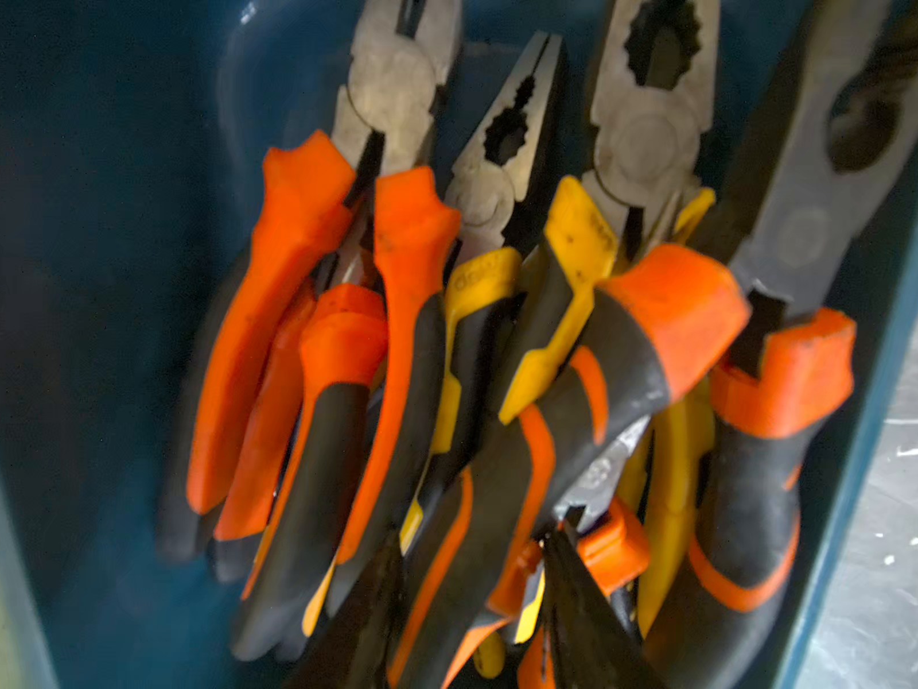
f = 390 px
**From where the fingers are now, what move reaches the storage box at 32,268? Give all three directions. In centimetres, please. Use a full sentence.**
To bring the fingertips to the storage box at 32,268, the gripper must move 7.8 centimetres to the left, 6.7 centimetres up and 0.4 centimetres forward.

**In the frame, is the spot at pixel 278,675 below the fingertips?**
Yes.

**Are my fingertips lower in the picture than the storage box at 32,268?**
Yes.

